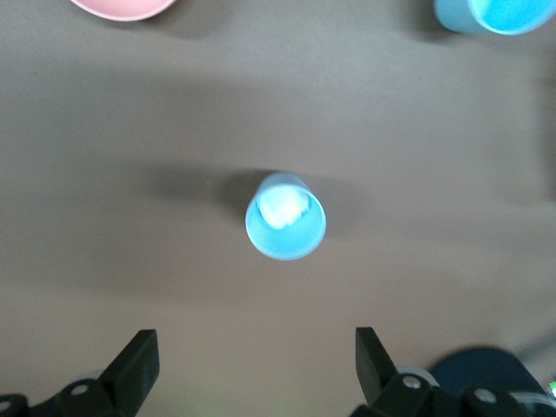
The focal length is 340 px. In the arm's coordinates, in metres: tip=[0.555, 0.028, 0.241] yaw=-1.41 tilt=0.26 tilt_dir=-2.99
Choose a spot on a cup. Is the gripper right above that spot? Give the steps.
Cup: pixel (284, 216)
Spot straight below the gripper: (268, 191)
Error right in the image ~ 0.017 m
Error up in the image ~ -0.033 m
Image right, in the arm's axes = (cos(yaw), sin(yaw)) = (cos(-1.41), sin(-1.41)) = (0.160, -0.987)
Image up, in the arm's axes = (-sin(yaw), cos(yaw)) = (0.987, 0.160)
Move = error right * image right + error up * image up = 0.017 * (0.160, -0.987) + (-0.033) * (0.987, 0.160) = (-0.030, -0.022) m
Target = tip + move = (0.555, 0.028) + (-0.030, -0.022) = (0.525, 0.006) m
Distance to move = sqrt((-0.030)**2 + (-0.022)**2) = 0.037 m
Lined up (within 0.02 m)? 0.037 >= 0.02, so no
